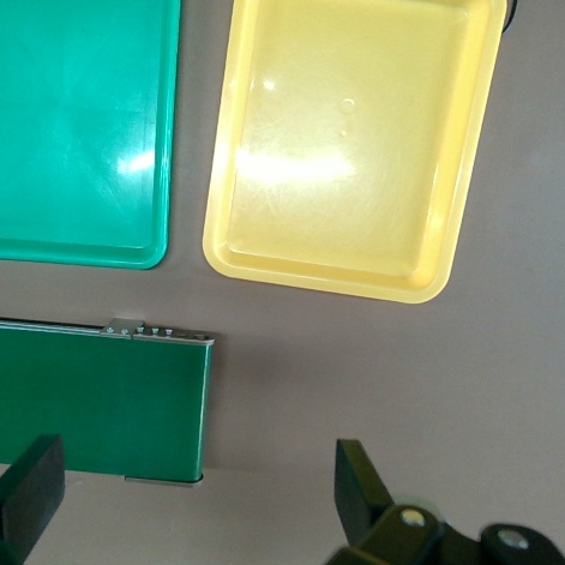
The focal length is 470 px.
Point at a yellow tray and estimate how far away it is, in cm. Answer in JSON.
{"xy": [355, 88], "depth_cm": 48.9}
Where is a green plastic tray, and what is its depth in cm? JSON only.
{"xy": [54, 79], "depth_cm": 49.8}
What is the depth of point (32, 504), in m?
0.127
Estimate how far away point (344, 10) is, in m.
0.478
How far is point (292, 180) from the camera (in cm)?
50.6
